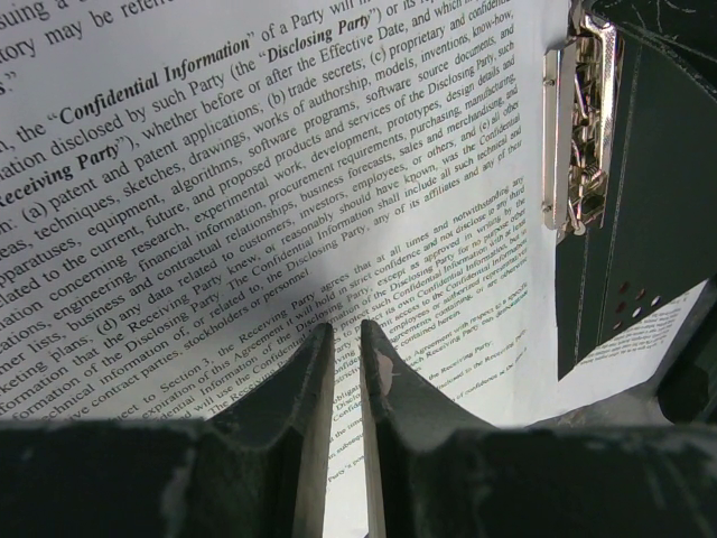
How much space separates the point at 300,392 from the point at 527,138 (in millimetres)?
114

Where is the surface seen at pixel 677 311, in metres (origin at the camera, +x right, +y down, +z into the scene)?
(0.220, 0.029, 0.335)

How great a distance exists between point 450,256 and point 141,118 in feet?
0.328

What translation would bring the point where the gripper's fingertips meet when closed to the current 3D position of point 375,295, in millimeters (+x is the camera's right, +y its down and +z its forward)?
(10, -11, 3)

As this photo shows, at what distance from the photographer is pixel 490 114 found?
14.3 cm

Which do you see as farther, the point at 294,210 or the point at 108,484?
the point at 294,210

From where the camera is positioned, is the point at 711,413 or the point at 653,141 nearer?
the point at 653,141

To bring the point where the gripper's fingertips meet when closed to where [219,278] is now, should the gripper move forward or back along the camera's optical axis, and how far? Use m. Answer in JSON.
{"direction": "back", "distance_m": 0.028}

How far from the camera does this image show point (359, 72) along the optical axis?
118 millimetres

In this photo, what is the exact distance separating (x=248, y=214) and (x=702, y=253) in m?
0.296

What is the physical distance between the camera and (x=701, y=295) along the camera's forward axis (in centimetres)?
35.4

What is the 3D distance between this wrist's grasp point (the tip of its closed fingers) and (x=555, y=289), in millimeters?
109

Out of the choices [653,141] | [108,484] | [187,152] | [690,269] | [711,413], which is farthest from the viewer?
[711,413]

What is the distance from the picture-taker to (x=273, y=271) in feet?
0.426

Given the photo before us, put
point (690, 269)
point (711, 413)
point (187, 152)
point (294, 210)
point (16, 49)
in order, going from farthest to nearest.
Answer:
point (711, 413) → point (690, 269) → point (294, 210) → point (187, 152) → point (16, 49)

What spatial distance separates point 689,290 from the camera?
12.99 inches

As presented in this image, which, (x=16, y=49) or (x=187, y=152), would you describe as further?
(x=187, y=152)

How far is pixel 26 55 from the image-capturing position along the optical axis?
0.266 ft

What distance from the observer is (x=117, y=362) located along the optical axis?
11.5cm

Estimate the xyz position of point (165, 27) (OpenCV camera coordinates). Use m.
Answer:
(-0.037, -0.046, 0.091)

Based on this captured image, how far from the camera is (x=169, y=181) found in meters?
0.104

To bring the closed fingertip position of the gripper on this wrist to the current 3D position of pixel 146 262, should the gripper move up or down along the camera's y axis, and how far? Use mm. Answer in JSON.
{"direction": "up", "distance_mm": 21}

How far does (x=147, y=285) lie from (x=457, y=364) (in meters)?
0.123

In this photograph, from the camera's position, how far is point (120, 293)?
108 mm

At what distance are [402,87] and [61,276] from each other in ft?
0.304

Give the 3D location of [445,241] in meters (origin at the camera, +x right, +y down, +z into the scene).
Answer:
(0.027, -0.009, 0.155)

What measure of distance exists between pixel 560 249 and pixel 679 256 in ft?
0.419
